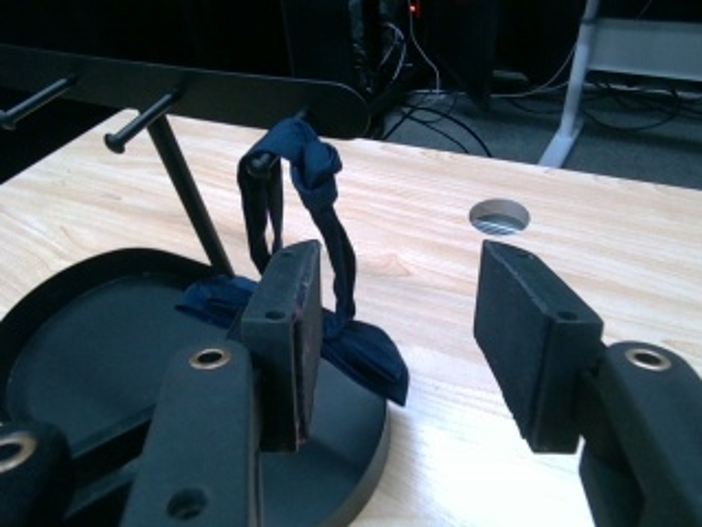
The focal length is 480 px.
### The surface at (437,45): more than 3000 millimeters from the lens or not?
No

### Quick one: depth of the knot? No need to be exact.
Around 168 millimeters

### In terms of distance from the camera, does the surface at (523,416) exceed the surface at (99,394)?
No

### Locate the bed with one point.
No bed visible

